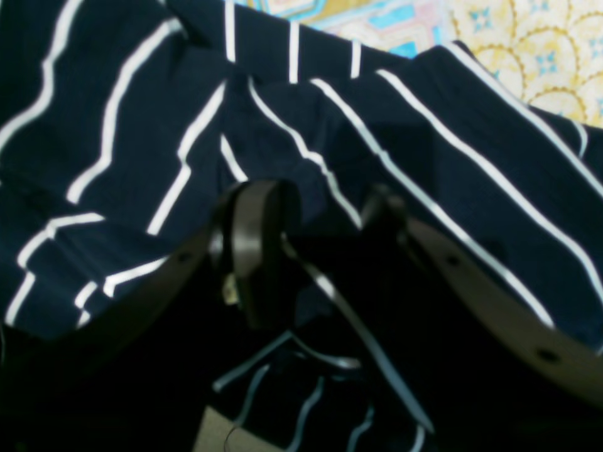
**Question:** Quick one: the point at (294, 61) nearer the lens than the point at (195, 264)?
(A) No
(B) Yes
**Answer:** A

**Question:** is the point at (154, 179) behind the point at (578, 22) depth-wise
(A) Yes
(B) No
**Answer:** B

**Question:** Give the depth of the point at (135, 220) relative to the camera.
(A) 0.13 metres
(B) 0.23 metres
**Answer:** A

**Question:** From the camera, how far is the point at (270, 152)?
(A) 0.13 metres
(B) 0.04 metres
(C) 0.07 metres
**Answer:** A

